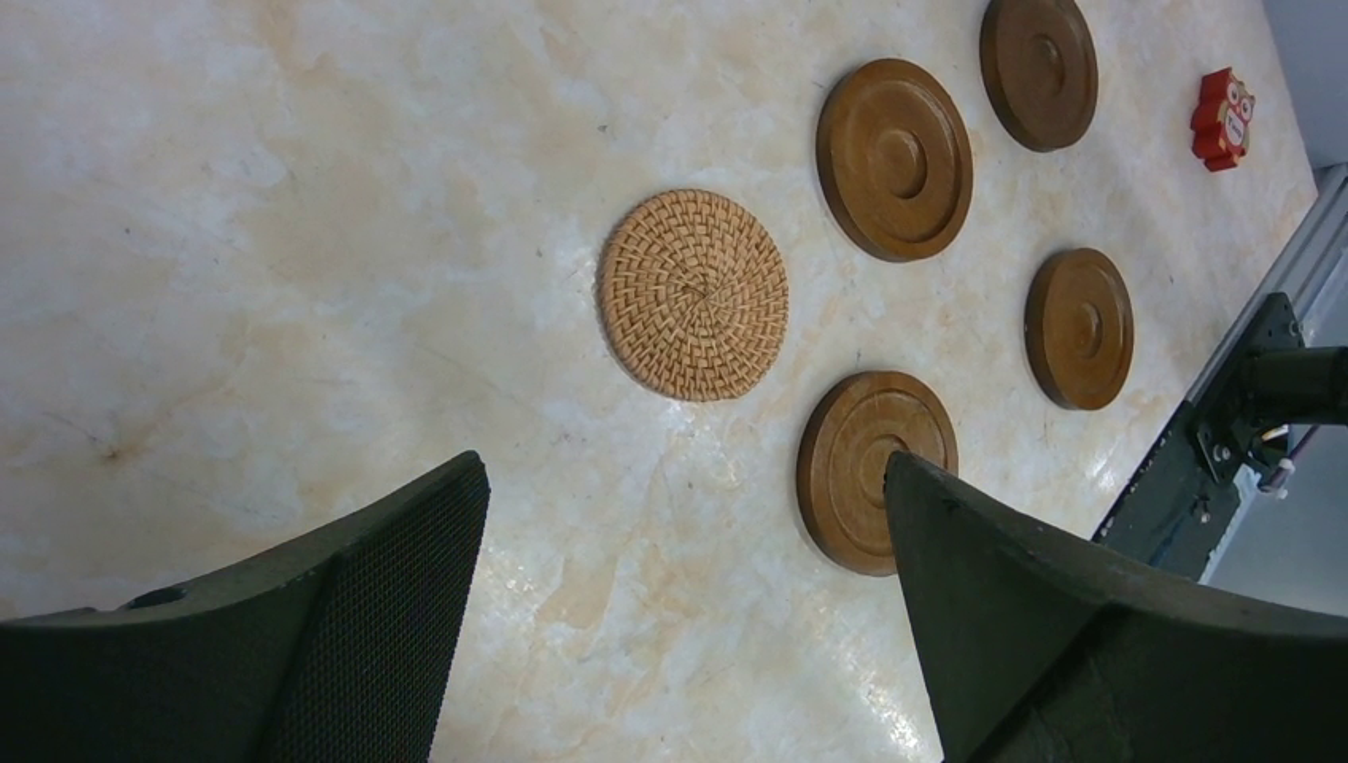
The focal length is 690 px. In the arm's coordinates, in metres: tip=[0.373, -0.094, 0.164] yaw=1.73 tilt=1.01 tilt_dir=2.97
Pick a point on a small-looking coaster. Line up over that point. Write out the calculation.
Small-looking coaster: at (695, 274)
Where the gripper would land: (519, 449)
Gap right in the picture ≈ 0.078 m
Gap up in the picture ≈ 0.079 m
Picture right, in the arm's axes = (cos(yaw), sin(yaw)) = (cos(1.73), sin(1.73)) = (-0.159, 0.987)
Picture up, in the arm's axes = (-sin(yaw), cos(yaw)) = (-0.987, -0.159)
Move = gap right × picture right + gap up × picture up = 0.078 × (-0.159, 0.987) + 0.079 × (-0.987, -0.159) = (-0.090, 0.064) m
Target = tip + move = (0.373, -0.094) + (-0.090, 0.064) = (0.283, -0.030) m
Length of the move = √((-0.090)² + 0.064²) = 0.110 m
Already lined up (within 0.02 m)? 0.110 ≥ 0.02, so no
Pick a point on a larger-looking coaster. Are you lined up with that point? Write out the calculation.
Larger-looking coaster: at (1037, 48)
Where the gripper would land: (519, 449)
Gap right in the picture ≈ 0.328 m
Gap up in the picture ≈ 0.252 m
Picture right, in the arm's axes = (cos(yaw), sin(yaw)) = (cos(1.73), sin(1.73)) = (-0.159, 0.987)
Picture up, in the arm's axes = (-sin(yaw), cos(yaw)) = (-0.987, -0.159)
Move = gap right × picture right + gap up × picture up = 0.328 × (-0.159, 0.987) + 0.252 × (-0.987, -0.159) = (-0.301, 0.284) m
Target = tip + move = (0.373, -0.094) + (-0.301, 0.284) = (0.072, 0.190) m
Length of the move = √((-0.301)² + 0.284²) = 0.414 m
Lined up (within 0.02 m)? 0.414 ≥ 0.02, so no
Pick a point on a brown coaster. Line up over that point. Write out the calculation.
Brown coaster: at (890, 142)
Where the gripper would land: (519, 449)
Gap right in the picture ≈ 0.200 m
Gap up in the picture ≈ 0.164 m
Picture right, in the arm's axes = (cos(yaw), sin(yaw)) = (cos(1.73), sin(1.73)) = (-0.159, 0.987)
Picture up, in the arm's axes = (-sin(yaw), cos(yaw)) = (-0.987, -0.159)
Move = gap right × picture right + gap up × picture up = 0.200 × (-0.159, 0.987) + 0.164 × (-0.987, -0.159) = (-0.194, 0.171) m
Target = tip + move = (0.373, -0.094) + (-0.194, 0.171) = (0.179, 0.077) m
Length of the move = √((-0.194)² + 0.171²) = 0.259 m
Already lined up (within 0.02 m)? 0.259 ≥ 0.02, so no
